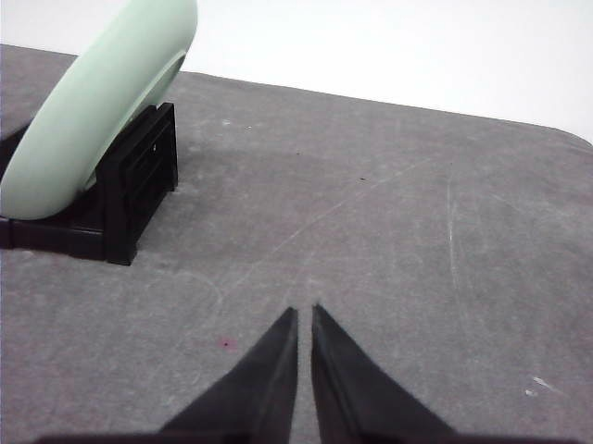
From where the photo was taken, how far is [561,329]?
0.304 meters

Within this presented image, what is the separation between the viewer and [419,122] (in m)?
0.645

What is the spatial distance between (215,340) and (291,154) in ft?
0.916

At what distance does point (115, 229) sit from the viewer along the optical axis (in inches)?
11.12

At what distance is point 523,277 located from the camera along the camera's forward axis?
1.152 feet

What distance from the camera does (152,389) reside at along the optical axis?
0.731 ft

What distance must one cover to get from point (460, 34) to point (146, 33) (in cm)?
55.9

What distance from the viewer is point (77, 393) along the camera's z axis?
215mm

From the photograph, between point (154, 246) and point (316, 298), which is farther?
point (154, 246)

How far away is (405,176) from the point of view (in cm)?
48.1

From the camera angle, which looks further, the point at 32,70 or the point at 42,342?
the point at 32,70

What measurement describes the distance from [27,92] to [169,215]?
0.331m

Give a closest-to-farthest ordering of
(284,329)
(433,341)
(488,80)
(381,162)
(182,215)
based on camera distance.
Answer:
1. (284,329)
2. (433,341)
3. (182,215)
4. (381,162)
5. (488,80)

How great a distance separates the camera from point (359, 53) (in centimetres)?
66.3

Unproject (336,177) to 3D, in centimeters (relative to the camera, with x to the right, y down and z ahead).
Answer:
(3.5, -4.8, 45.5)

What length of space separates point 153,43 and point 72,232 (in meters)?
0.141

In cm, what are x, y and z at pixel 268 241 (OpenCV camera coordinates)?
(-3.0, 1.7, 34.3)

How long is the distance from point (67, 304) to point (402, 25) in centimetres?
59.3

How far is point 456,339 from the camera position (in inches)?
11.14

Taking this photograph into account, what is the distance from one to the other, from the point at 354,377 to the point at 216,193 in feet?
1.083

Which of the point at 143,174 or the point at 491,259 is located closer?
the point at 143,174

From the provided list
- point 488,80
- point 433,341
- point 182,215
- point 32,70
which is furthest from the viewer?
point 488,80

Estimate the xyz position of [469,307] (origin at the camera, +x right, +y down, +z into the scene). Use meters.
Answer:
(0.122, 0.064, 0.311)
